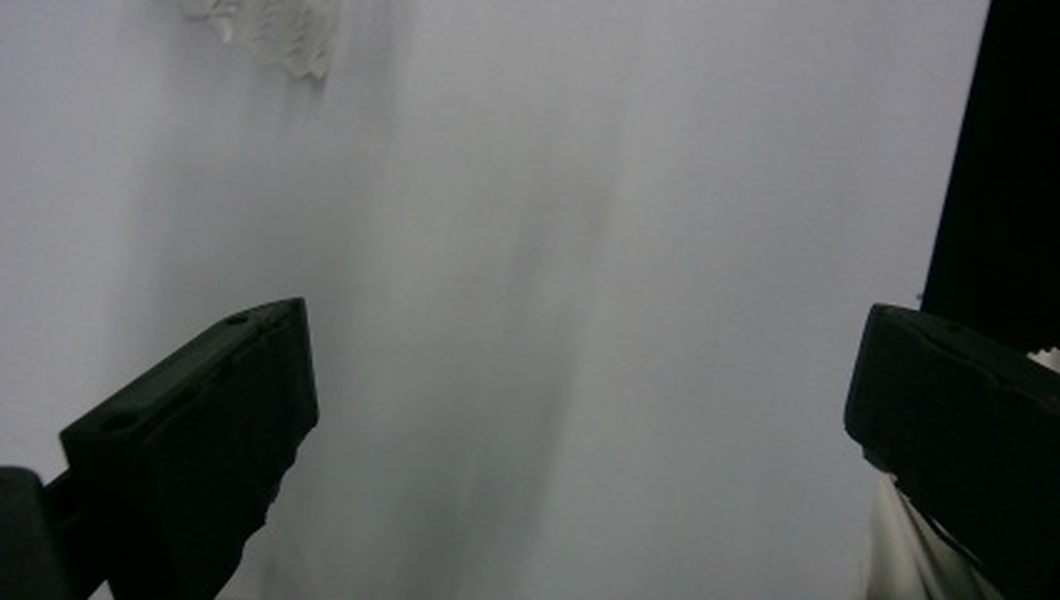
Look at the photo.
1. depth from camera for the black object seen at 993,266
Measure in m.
0.206
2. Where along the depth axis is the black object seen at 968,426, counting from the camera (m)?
0.080
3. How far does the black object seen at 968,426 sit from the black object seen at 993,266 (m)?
0.172
